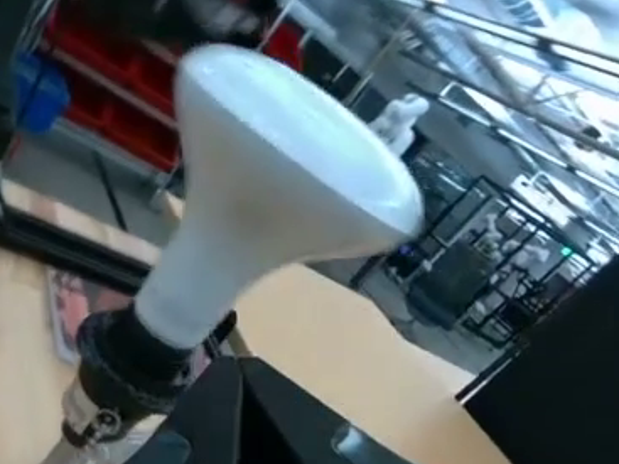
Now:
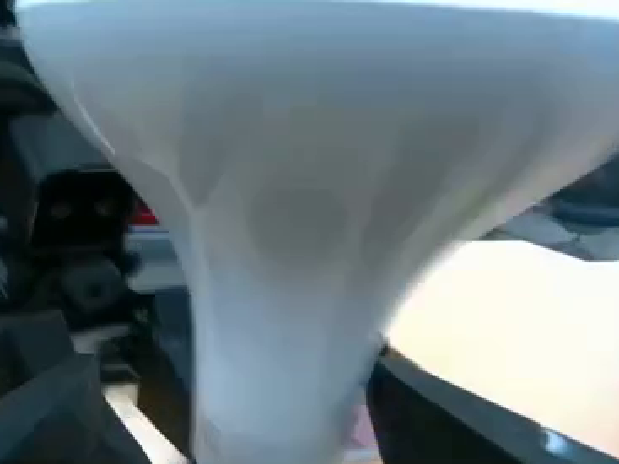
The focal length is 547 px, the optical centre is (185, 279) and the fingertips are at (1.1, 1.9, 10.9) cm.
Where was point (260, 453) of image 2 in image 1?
[175, 311]
